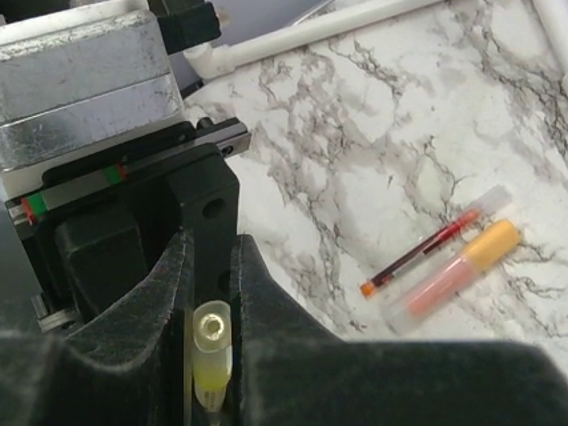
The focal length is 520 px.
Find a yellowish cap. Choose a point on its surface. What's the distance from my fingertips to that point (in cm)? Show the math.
Where the fingertips would meet: at (220, 248), depth: about 14.9 cm
Yellowish cap: at (483, 252), depth: about 38.8 cm
Ahead = object depth - fingertip depth = 38.8 - 14.9 = 23.9 cm
Right of the fingertips: about 18.7 cm
Down from the fingertips: about 3.5 cm
Distance = sqrt(ahead^2 + right^2 + down^2) = sqrt(23.9^2 + 18.7^2 + 3.5^2) = 30.5 cm
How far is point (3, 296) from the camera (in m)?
0.627
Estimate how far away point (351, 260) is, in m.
0.451
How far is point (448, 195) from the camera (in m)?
0.442
